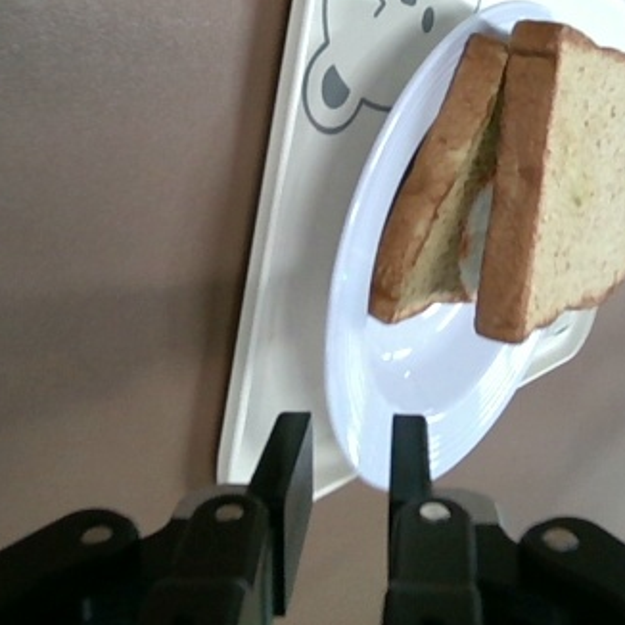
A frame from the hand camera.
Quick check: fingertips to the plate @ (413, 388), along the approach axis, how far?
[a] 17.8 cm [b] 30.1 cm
a
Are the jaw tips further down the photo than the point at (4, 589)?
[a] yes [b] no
b
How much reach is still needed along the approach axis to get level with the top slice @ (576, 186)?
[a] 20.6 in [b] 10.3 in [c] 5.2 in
c
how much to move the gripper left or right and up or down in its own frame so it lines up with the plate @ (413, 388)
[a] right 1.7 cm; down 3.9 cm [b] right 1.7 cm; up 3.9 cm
a
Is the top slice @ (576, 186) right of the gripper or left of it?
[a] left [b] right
b
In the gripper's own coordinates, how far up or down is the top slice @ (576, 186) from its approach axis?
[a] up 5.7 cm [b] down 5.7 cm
a
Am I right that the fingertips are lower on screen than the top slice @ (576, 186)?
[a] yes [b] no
a
